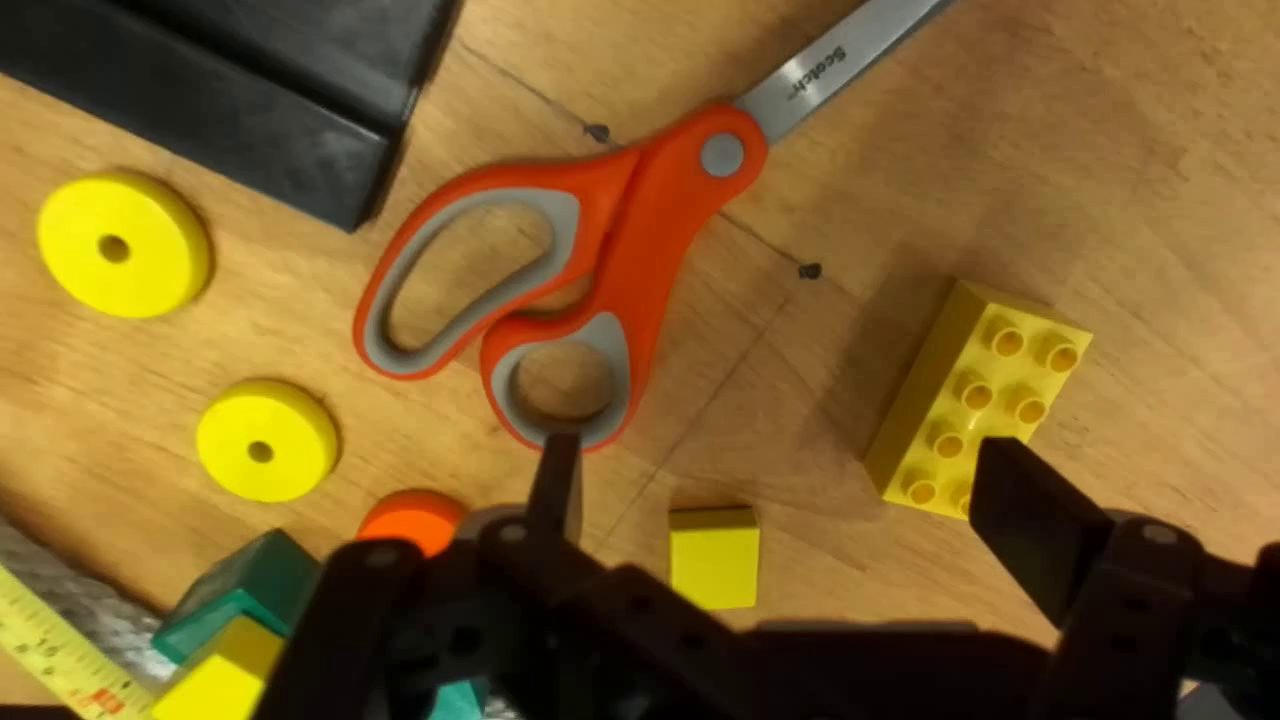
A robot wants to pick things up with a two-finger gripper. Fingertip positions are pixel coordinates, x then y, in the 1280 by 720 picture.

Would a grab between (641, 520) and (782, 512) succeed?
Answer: Yes

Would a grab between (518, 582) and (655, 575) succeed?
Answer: No

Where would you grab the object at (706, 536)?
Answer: [[638, 563], [793, 536]]

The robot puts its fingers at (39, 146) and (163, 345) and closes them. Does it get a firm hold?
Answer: Yes

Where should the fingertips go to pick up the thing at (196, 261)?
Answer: [[31, 250], [234, 232]]

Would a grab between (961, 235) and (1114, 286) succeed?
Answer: No

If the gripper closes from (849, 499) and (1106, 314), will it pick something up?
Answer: Yes

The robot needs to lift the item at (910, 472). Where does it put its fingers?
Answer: [[860, 359], [1062, 422]]

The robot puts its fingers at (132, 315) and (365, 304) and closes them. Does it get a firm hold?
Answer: No

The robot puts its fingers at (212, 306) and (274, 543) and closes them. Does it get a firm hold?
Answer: No

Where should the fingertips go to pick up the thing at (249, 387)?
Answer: [[200, 485], [353, 382]]

